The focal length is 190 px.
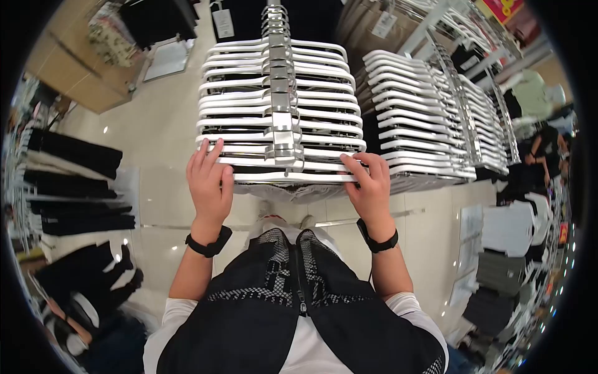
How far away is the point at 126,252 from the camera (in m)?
1.23

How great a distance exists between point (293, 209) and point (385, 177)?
1213 mm

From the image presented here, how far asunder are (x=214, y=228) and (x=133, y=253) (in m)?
1.79

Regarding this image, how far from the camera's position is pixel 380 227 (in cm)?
32.9

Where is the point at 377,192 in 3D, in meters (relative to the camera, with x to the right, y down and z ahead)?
(0.146, 0.020, 0.308)

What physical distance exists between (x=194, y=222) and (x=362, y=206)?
317 mm

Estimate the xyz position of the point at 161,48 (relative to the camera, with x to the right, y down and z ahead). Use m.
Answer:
(-1.601, -1.622, 1.489)

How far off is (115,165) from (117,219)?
69.5cm

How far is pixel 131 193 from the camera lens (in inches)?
48.57

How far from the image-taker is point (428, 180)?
1.473 ft

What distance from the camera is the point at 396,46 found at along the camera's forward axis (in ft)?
1.53

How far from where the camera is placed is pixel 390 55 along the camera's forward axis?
39.6cm

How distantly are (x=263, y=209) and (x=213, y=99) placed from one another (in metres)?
1.14

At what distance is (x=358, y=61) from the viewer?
0.57m

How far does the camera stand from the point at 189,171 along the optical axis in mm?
315

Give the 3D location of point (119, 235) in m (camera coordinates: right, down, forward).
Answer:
(-1.718, 0.544, 1.251)

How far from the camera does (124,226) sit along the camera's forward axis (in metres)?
1.25
